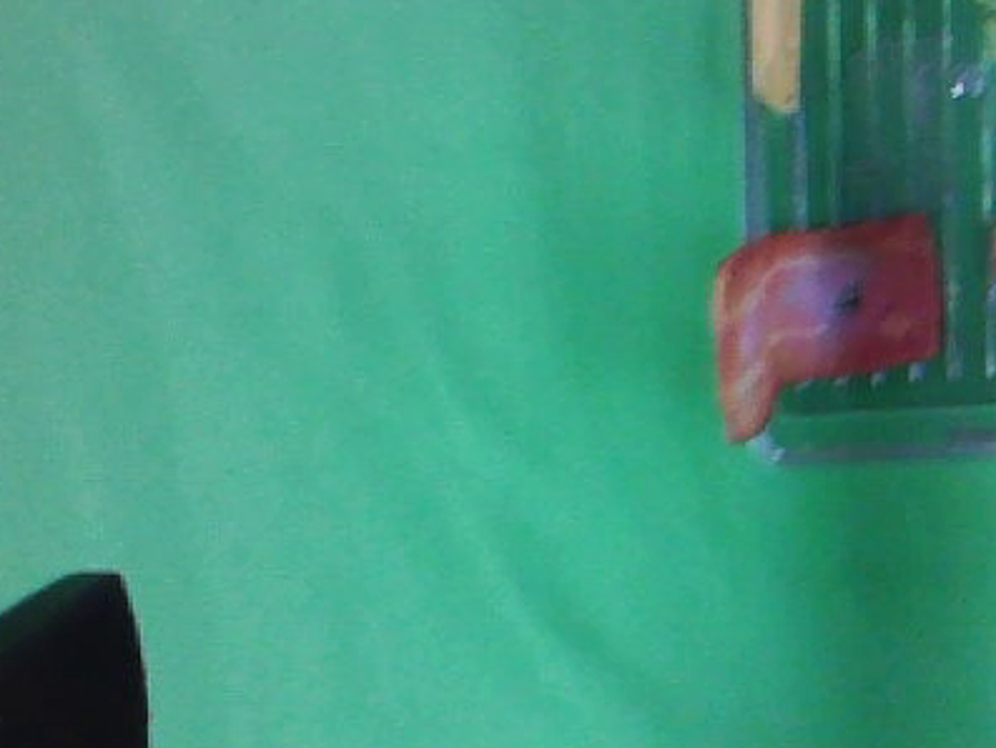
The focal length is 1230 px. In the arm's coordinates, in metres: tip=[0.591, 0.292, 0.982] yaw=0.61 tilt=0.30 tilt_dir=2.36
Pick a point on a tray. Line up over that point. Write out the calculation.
Tray: at (909, 124)
Where the gripper would land: (667, 373)
Gap right in the picture ≈ 0.068 m
Gap up in the picture ≈ 0.075 m
Picture right, in the arm's axes = (cos(yaw), sin(yaw)) = (cos(0.61), sin(0.61)) = (0.820, 0.573)
Picture up, in the arm's axes = (-sin(yaw), cos(yaw)) = (-0.573, 0.820)
Move = gap right × picture right + gap up × picture up = 0.068 × (0.820, 0.573) + 0.075 × (-0.573, 0.820) = (0.013, 0.100) m
Target = tip + move = (0.591, 0.292) + (0.013, 0.100) = (0.604, 0.392) m
Distance to move = √(0.013² + 0.100²) = 0.101 m
Lined up before moving (within 0.02 m)? 0.101 ≥ 0.02, so no
